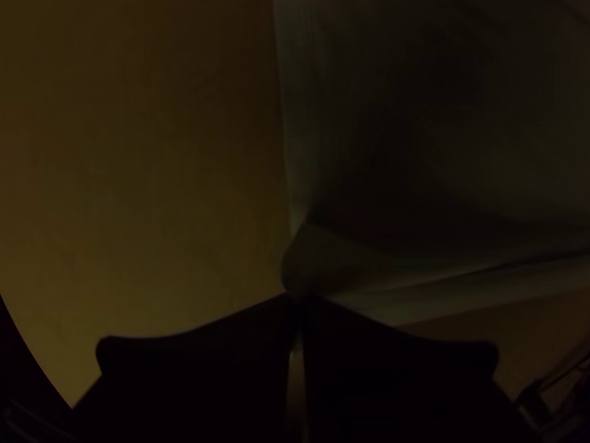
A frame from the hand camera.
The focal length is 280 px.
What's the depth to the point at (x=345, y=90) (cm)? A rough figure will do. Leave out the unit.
11
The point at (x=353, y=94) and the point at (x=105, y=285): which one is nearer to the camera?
point at (x=353, y=94)
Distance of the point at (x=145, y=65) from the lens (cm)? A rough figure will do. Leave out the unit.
12
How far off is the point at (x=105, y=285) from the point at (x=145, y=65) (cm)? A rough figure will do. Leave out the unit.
14
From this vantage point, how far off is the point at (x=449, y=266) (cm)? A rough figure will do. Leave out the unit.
14
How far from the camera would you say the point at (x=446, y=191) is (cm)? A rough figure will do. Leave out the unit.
13
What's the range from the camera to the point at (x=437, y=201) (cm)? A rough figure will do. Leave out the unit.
13
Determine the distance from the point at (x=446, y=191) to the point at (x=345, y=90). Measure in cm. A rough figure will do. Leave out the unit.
7
